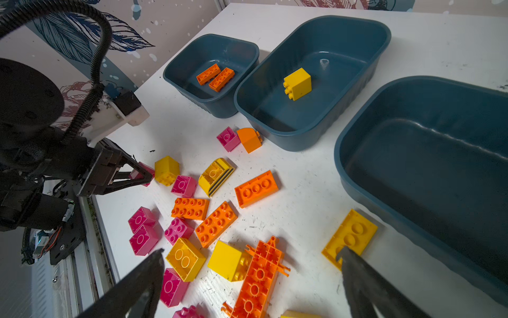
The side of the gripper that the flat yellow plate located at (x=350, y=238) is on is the right.
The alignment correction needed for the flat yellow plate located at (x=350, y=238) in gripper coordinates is 12 centimeters right and 9 centimeters down.
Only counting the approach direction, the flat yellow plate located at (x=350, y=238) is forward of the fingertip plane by 8 centimeters.
